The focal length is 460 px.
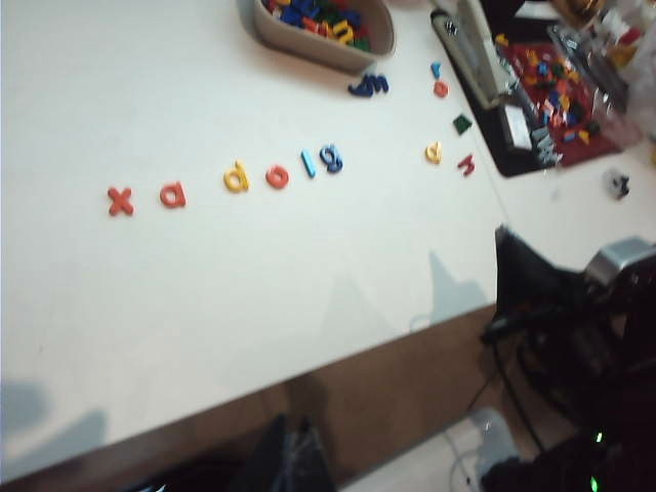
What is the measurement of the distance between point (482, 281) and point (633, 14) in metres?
0.725

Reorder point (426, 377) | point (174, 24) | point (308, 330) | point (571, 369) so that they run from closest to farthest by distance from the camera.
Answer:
point (571, 369) < point (308, 330) < point (174, 24) < point (426, 377)

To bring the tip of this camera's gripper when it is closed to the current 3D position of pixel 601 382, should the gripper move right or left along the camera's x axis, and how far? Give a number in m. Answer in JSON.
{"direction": "right", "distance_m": 0.228}

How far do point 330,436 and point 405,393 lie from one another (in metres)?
0.276

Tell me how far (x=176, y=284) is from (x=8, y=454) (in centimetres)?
17.2

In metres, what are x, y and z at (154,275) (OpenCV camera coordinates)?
(-0.163, 0.025, 0.416)

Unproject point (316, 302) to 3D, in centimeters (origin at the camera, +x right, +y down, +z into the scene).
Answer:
(-2.1, 5.7, 47.9)

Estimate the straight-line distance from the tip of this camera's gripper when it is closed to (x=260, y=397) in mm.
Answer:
1163

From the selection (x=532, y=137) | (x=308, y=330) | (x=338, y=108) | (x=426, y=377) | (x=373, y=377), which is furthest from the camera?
(x=426, y=377)

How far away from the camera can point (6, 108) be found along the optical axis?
0.405 metres

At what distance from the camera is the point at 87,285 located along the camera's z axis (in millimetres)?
389

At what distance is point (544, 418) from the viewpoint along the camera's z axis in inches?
62.98

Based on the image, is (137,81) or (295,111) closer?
(137,81)

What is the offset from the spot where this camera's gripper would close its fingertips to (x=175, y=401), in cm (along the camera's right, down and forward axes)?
(-12.5, 9.1, 29.6)

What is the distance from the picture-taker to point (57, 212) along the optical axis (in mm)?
397

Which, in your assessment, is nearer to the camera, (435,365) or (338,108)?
(338,108)

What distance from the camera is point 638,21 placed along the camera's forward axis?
0.922 meters

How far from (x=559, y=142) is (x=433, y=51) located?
26.2 cm

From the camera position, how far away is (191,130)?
18.83 inches

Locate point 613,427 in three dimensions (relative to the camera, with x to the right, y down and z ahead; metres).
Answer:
(0.218, 0.143, 0.368)

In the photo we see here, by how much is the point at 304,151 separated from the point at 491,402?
1286 millimetres

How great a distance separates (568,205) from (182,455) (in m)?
0.955

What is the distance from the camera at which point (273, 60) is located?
55.8cm

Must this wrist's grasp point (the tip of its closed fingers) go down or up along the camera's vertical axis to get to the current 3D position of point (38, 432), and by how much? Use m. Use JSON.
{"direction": "down", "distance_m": 0.098}

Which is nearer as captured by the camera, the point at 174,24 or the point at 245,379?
the point at 245,379

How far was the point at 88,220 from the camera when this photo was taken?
405mm

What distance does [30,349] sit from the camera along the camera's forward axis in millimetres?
357
